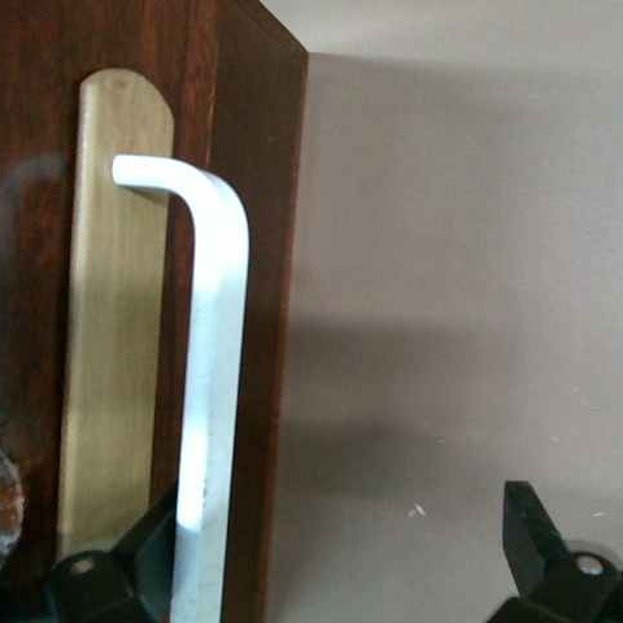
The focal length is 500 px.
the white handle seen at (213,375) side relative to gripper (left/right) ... Left.
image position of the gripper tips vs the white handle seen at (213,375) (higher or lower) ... Lower.
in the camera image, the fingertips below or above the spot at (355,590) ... Above.
